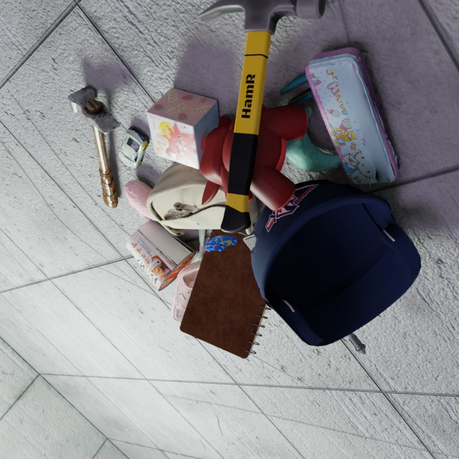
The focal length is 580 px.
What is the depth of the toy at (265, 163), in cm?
88.4
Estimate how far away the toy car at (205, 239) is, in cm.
108.2
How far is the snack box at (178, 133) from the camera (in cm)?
98.1
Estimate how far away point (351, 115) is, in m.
0.79
